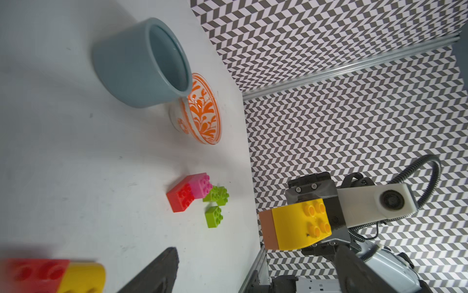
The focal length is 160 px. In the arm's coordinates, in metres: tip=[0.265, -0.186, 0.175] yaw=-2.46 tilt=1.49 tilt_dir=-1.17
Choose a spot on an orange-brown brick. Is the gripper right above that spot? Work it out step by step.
Orange-brown brick: at (268, 228)
Spot straight below the gripper: (70, 272)
Error right in the image ≈ 0.044 m
Error up in the image ≈ 0.031 m
Image right, in the arm's axes = (cos(yaw), sin(yaw)) = (cos(-2.46), sin(-2.46)) = (-0.777, -0.630)
Image up, in the arm's axes = (-sin(yaw), cos(yaw)) = (0.630, -0.777)
Move = error right × image right + error up × image up = 0.044 × (-0.777, -0.630) + 0.031 × (0.630, -0.777) = (-0.015, -0.052) m
New position = tip + move = (0.265, -0.186) + (-0.015, -0.052) = (0.250, -0.238) m
Distance to move = √((-0.015)² + (-0.052)²) = 0.054 m
Lined up (within 0.02 m)? 0.054 ≥ 0.02, so no
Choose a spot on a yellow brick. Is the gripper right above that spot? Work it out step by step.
Yellow brick: at (298, 225)
Spot straight below the gripper: (70, 272)
Error right in the image ≈ 0.038 m
Error up in the image ≈ 0.027 m
Image right, in the arm's axes = (cos(yaw), sin(yaw)) = (cos(-2.46), sin(-2.46)) = (-0.777, -0.630)
Image up, in the arm's axes = (-sin(yaw), cos(yaw)) = (0.630, -0.777)
Move = error right × image right + error up × image up = 0.038 × (-0.777, -0.630) + 0.027 × (0.630, -0.777) = (-0.013, -0.045) m
New position = tip + move = (0.265, -0.186) + (-0.013, -0.045) = (0.252, -0.231) m
Distance to move = √((-0.013)² + (-0.045)²) = 0.047 m
Lined up (within 0.02 m)? 0.047 ≥ 0.02, so no
